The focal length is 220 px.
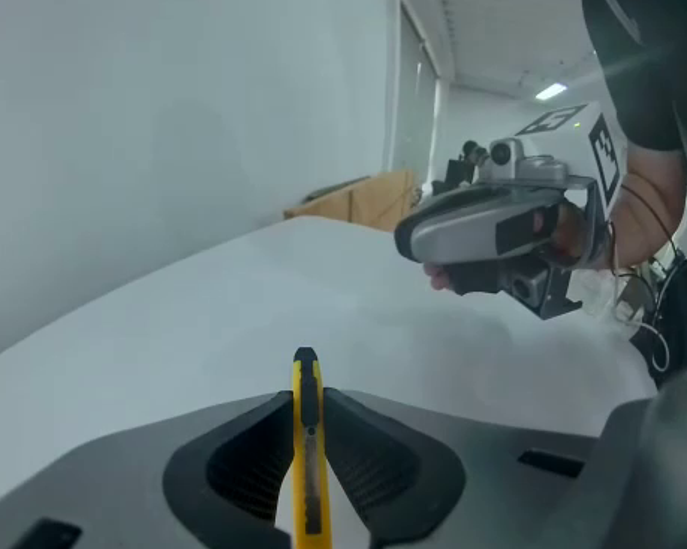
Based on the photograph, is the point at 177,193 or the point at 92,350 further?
the point at 177,193

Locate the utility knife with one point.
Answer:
(307, 473)

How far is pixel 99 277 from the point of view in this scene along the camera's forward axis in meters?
0.24

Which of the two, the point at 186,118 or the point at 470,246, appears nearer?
the point at 470,246

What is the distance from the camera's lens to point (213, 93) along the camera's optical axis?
0.33m

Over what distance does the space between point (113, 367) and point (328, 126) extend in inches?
33.44

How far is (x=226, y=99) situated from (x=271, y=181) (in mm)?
233

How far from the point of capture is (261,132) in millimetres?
468

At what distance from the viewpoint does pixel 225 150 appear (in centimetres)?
40.0

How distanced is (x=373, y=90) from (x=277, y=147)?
747mm

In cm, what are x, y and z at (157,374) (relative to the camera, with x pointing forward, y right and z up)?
(15.6, -16.9, -9.5)

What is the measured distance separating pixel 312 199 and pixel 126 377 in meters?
0.71

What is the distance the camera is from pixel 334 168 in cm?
82.6

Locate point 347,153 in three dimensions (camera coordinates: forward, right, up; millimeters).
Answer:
(886, 31, 502)

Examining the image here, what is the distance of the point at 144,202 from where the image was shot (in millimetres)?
283

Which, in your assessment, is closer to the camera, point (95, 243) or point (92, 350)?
point (92, 350)

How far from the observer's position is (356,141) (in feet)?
3.02

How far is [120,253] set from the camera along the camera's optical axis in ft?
0.87

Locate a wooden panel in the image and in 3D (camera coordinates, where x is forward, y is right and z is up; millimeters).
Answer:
(353, 201), at (902, 47, 296)
